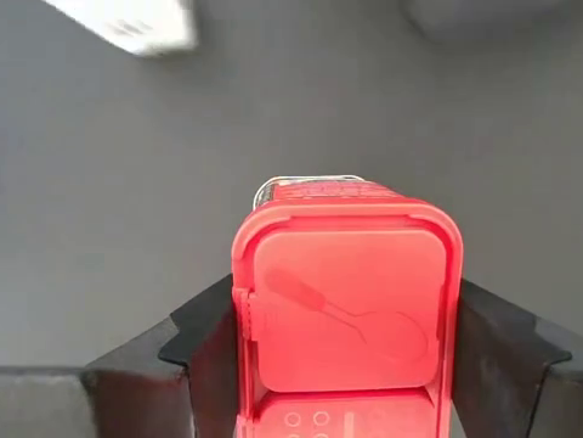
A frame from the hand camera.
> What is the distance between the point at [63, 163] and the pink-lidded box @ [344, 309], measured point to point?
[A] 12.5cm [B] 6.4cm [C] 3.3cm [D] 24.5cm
D
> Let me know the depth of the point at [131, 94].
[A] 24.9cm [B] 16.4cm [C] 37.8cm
A
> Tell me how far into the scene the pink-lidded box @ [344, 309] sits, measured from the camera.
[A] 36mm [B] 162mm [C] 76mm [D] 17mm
C
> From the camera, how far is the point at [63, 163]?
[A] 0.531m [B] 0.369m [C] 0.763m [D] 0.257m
D
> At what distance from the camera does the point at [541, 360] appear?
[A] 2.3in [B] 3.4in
A
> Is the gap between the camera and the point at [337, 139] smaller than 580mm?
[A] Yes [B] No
A
